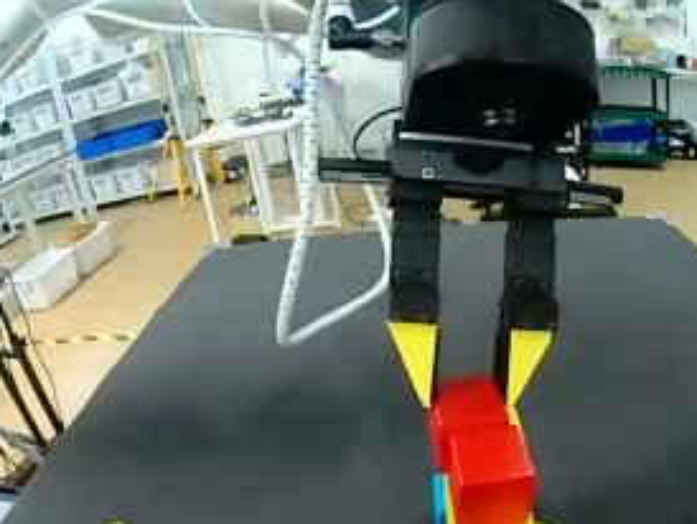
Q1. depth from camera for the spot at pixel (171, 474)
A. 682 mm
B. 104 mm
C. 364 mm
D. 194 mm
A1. C. 364 mm

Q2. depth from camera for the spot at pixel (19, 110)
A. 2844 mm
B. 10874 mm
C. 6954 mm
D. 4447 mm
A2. D. 4447 mm

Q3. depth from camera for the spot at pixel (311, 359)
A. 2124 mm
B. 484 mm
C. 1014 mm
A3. B. 484 mm

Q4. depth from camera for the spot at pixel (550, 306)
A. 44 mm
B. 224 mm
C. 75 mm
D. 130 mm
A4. B. 224 mm

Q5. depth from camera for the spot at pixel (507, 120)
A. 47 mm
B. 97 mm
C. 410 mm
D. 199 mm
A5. D. 199 mm

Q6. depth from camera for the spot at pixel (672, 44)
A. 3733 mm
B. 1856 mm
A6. A. 3733 mm

